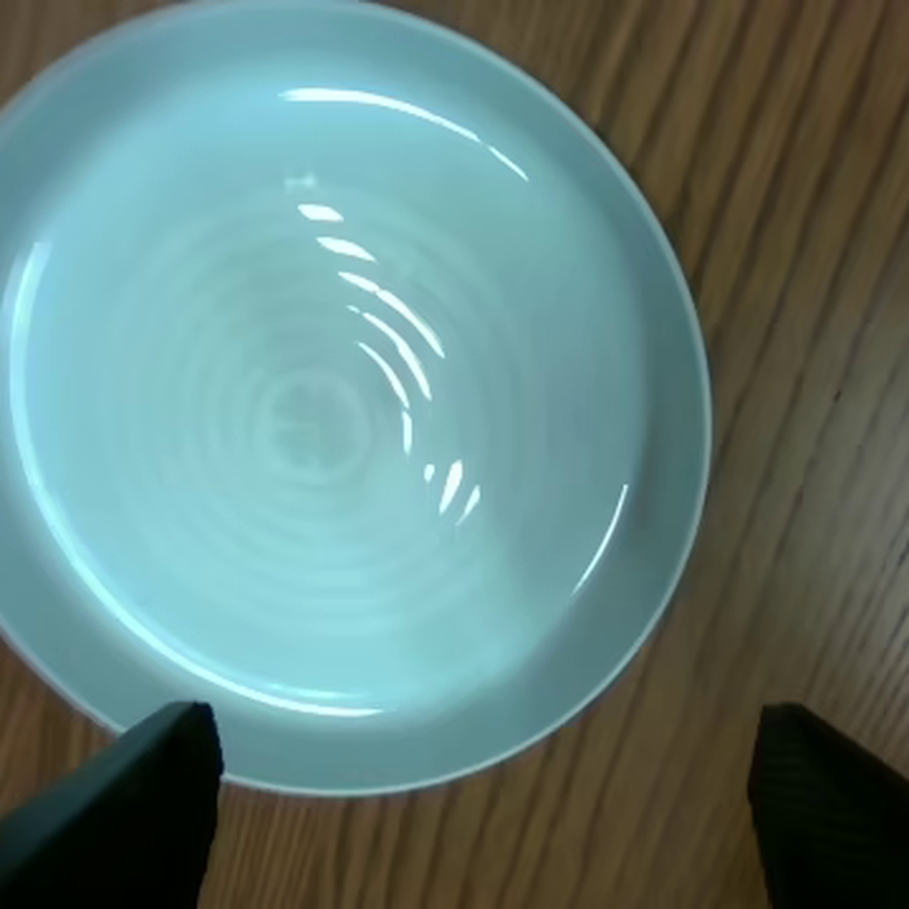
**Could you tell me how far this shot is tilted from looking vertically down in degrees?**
16

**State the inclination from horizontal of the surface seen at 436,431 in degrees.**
0

